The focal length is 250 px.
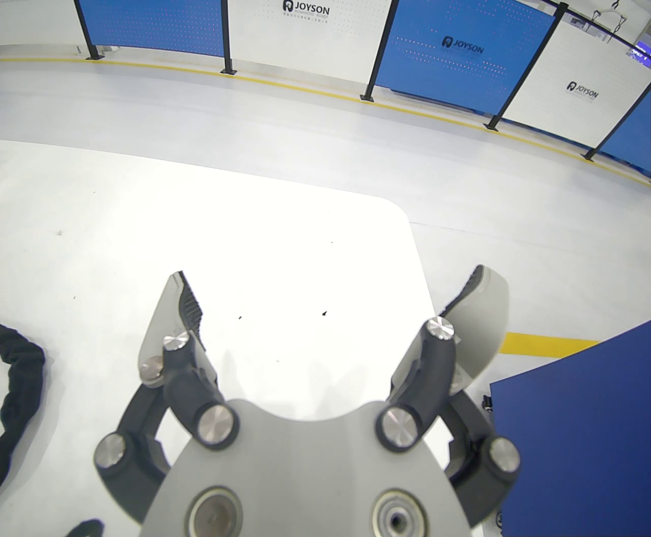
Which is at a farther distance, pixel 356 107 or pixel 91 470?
pixel 356 107

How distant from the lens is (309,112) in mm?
2015

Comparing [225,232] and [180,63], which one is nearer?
[225,232]

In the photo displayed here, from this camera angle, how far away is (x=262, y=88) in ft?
7.093

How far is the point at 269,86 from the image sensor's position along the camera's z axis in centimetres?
221.4

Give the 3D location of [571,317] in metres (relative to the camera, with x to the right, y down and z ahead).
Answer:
(1.305, 0.291, 1.126)

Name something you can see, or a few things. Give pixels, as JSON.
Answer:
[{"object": "blue box", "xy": [574, 438]}]

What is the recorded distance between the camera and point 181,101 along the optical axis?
5.924 ft

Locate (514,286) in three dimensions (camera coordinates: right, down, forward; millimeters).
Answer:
(1033, 137, 1199)

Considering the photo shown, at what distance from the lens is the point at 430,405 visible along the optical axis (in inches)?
2.65

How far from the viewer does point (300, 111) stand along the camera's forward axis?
2.000 m

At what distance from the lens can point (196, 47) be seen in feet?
7.017

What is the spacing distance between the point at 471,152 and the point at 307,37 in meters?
1.762

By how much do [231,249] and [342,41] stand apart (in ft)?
8.592

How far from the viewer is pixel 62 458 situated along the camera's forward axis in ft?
0.543

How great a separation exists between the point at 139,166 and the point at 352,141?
1.731m

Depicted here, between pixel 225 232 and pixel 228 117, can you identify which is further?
pixel 228 117

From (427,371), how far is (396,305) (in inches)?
9.41
